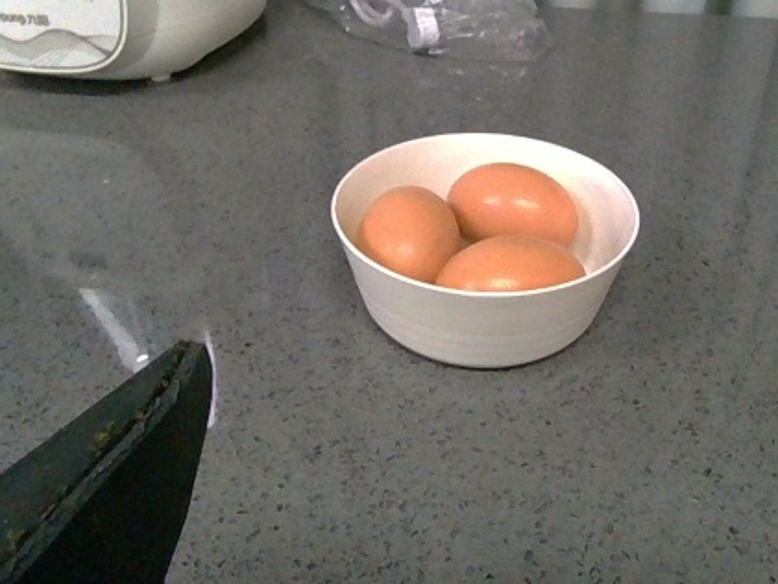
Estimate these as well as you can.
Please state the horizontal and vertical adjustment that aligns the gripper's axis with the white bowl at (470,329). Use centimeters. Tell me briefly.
Move 0.3 centimeters to the right and 9.2 centimeters down.

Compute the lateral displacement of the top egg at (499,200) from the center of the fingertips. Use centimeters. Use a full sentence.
Lining my fingers up with the top egg at (499,200) takes a sideways move of 1.7 centimeters to the right.

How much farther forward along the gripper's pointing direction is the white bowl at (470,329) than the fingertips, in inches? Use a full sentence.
Counting only the direction the gripper points, the white bowl at (470,329) is ahead of the jaw tips by 4.6 inches.

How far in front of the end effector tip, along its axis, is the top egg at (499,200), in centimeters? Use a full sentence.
The fingertips would come level with the top egg at (499,200) after a forward move of 18.7 centimeters.

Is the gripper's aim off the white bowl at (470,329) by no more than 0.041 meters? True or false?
false

